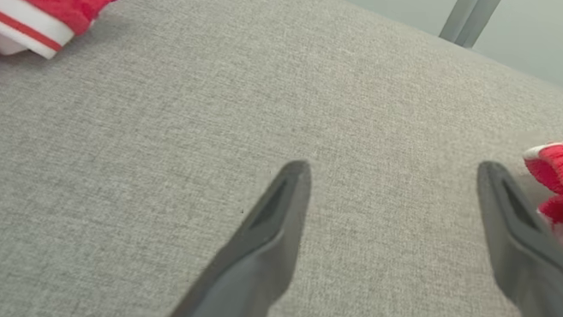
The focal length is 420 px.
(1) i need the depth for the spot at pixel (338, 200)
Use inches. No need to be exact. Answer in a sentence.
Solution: The depth of the spot at pixel (338, 200) is 8 in.
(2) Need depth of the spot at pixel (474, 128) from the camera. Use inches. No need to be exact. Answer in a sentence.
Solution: The depth of the spot at pixel (474, 128) is 10 in.
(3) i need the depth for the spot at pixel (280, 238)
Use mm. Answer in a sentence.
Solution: The distance from the camera to the spot at pixel (280, 238) is 84 mm.
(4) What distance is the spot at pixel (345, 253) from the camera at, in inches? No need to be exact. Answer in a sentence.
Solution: The spot at pixel (345, 253) is at a depth of 7 in.
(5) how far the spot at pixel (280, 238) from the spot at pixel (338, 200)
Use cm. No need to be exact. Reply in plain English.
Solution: Straight-line distance, the spot at pixel (280, 238) to the spot at pixel (338, 200): 11 cm.
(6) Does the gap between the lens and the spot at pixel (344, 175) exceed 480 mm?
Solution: No.
